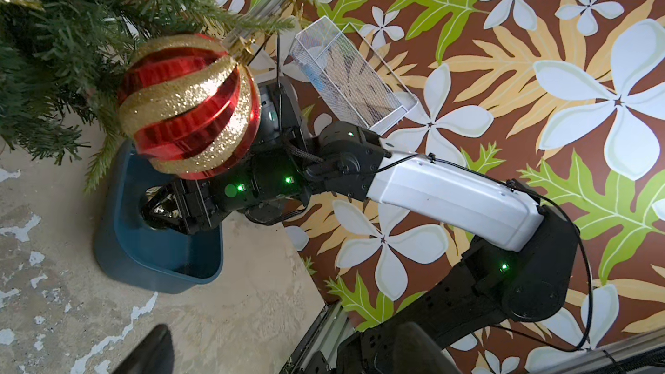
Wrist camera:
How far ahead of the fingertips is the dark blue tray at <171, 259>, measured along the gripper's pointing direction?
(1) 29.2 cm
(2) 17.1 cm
1
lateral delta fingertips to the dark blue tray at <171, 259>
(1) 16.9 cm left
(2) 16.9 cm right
1
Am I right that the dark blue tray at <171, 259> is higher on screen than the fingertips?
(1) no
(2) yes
2
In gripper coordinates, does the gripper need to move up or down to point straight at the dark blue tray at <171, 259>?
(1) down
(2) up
1
